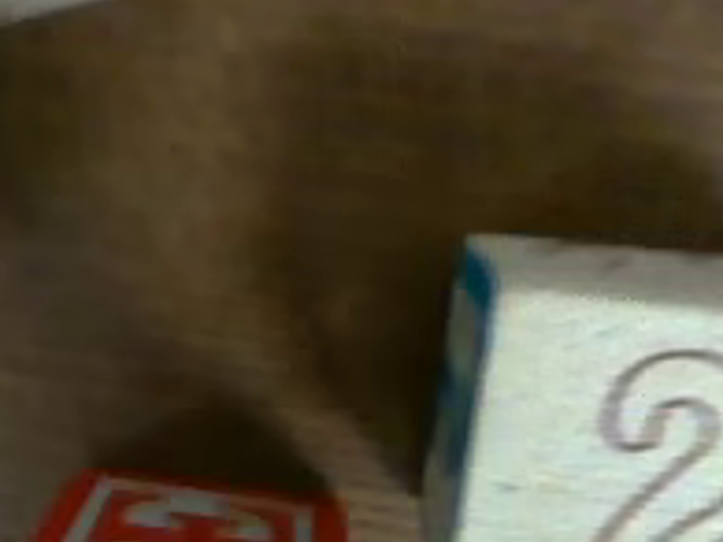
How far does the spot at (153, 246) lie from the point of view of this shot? It's 12.8 cm away.
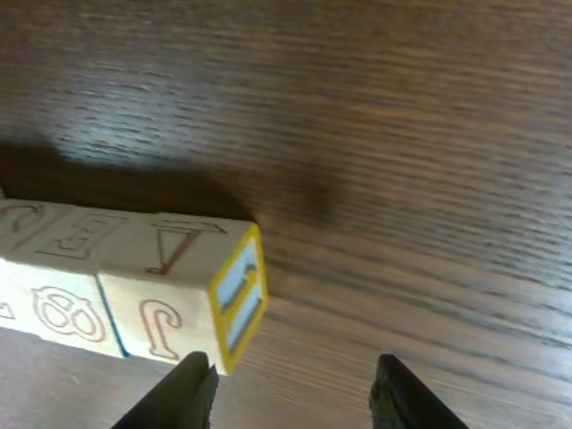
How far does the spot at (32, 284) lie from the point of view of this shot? It's 12.1 cm away.
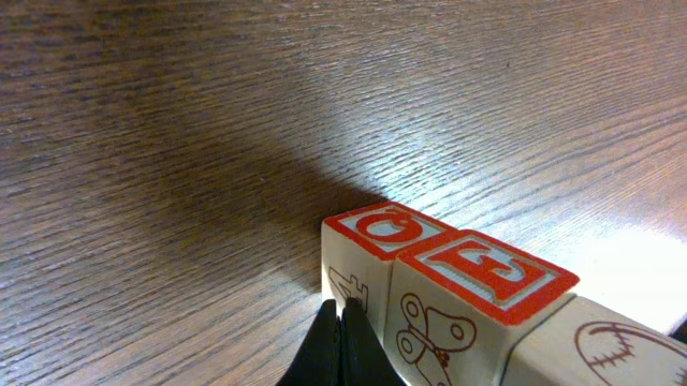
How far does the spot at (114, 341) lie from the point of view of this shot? It's 8.7 cm away.
